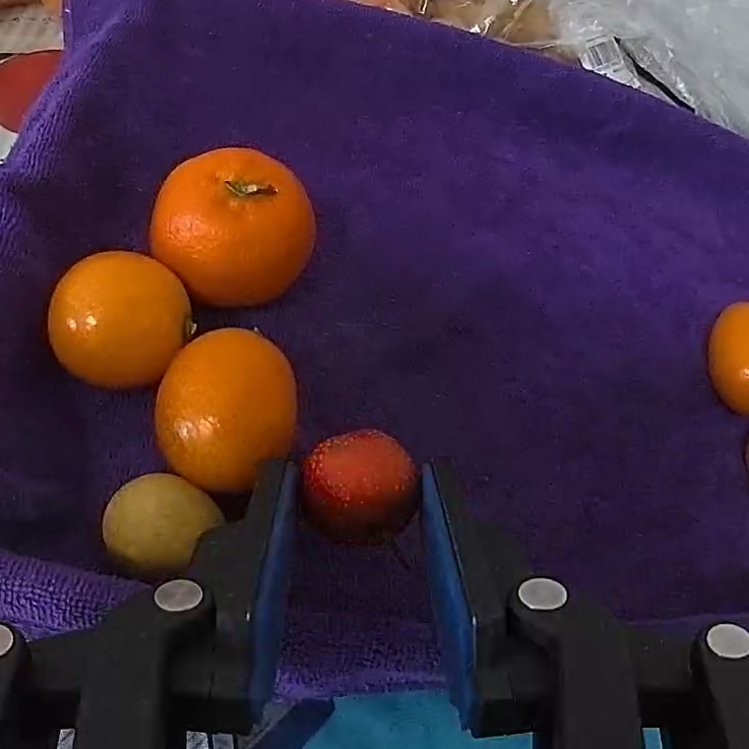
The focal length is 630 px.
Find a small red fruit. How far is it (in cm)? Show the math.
Location: (358, 494)
Opposite edges: (359, 431), (359, 543)
Span in the image = 543 - 431 = 112 px
Physical span ≈ 2.1 cm
Depth = focal length * physical span / span in the image = 630 * 2.1 / 112 = 11.8 cm
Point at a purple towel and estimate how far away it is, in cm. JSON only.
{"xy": [533, 238], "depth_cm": 20.7}
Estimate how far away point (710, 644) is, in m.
0.061
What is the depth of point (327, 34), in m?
0.206
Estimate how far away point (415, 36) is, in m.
0.211
